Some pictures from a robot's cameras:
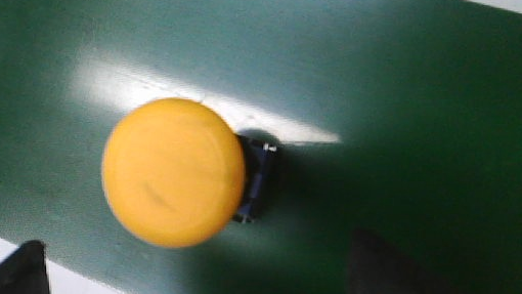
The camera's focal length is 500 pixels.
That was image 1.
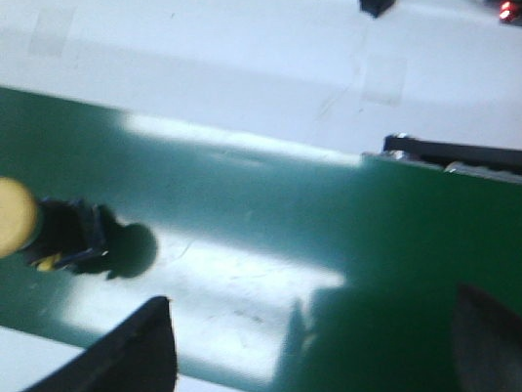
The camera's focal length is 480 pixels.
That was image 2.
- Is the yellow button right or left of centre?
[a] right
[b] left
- b
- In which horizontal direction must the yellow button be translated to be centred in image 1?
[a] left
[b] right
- b
